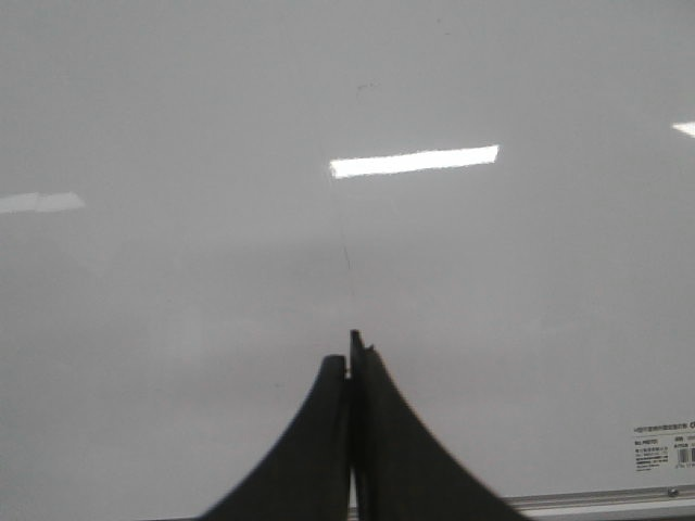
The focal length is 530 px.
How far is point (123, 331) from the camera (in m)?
0.316
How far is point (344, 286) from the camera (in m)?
0.306
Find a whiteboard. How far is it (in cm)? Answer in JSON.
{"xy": [164, 325], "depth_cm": 31.4}
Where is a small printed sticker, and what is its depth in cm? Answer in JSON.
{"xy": [660, 445], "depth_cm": 30.7}
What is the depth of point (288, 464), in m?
0.074
